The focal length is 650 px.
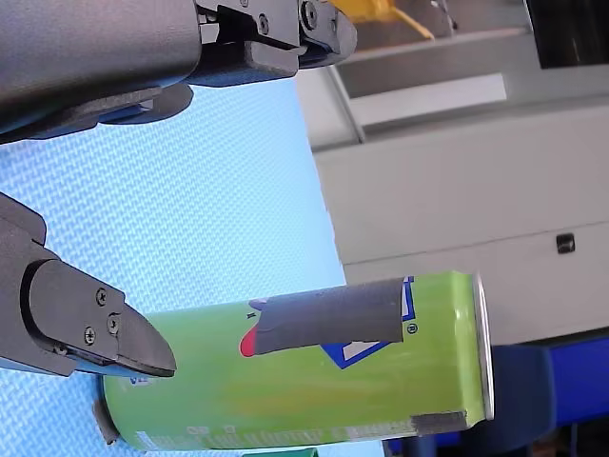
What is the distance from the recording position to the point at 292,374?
0.203 meters

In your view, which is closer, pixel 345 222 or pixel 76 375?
pixel 76 375

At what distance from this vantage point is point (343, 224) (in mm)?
2425

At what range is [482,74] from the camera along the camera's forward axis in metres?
2.281

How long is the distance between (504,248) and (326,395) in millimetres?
2290

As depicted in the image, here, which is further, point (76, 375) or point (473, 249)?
point (473, 249)

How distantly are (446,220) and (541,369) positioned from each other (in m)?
0.675

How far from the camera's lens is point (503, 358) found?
209.9 cm

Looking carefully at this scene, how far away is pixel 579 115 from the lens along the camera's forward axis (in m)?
2.086

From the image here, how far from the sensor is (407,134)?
2295mm

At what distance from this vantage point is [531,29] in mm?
2139

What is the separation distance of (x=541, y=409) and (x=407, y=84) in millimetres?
1346

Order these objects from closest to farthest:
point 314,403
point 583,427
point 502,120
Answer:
point 314,403 < point 502,120 < point 583,427

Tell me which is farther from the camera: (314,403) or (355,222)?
(355,222)

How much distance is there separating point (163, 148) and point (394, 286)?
15.7 centimetres

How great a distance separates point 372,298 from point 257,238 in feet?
0.746

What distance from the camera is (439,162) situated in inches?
89.40

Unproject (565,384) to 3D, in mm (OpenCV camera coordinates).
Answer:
(1300, 525, 2403)

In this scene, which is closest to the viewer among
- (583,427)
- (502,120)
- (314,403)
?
(314,403)

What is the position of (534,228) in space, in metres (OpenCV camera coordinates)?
(1.042, -0.125, 2.252)

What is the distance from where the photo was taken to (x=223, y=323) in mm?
222

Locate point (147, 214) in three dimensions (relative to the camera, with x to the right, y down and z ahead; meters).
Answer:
(-0.051, -0.021, 0.291)

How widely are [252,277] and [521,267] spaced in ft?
7.071
